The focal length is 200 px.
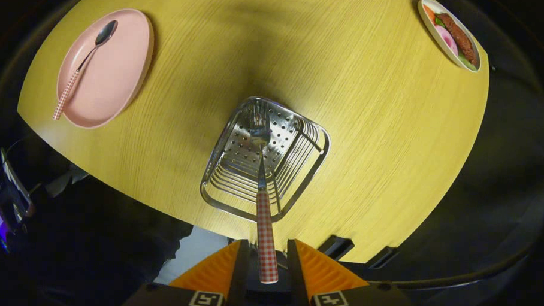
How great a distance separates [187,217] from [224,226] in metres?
0.06

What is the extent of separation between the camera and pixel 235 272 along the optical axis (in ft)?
0.28

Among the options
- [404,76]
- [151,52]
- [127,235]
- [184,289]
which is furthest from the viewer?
[127,235]

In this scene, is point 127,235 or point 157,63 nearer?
point 157,63

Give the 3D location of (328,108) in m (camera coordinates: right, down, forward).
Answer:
(0.069, -0.065, 0.231)

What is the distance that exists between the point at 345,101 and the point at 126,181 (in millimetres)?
351

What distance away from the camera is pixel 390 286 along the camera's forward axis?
56 millimetres

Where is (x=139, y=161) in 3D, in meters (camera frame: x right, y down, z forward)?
(-0.194, 0.011, 0.242)

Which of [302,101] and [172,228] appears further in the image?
[172,228]

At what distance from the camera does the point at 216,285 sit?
7.2cm

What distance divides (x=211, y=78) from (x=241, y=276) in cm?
22.8

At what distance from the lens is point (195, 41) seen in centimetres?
19.4

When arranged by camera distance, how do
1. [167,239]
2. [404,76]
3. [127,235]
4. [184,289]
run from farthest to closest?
[167,239] > [127,235] > [404,76] > [184,289]

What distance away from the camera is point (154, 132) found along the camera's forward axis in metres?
0.23

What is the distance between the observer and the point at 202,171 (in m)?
0.25

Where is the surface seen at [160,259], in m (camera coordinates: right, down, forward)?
(-0.240, 0.254, 0.309)

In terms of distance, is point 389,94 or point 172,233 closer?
point 389,94

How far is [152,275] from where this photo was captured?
26.4cm

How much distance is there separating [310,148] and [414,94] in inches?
7.55

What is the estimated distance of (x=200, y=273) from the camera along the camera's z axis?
8.3 centimetres

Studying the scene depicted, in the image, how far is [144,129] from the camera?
8.95 inches

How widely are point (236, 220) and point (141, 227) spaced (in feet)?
0.74

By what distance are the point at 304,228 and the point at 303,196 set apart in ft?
0.23
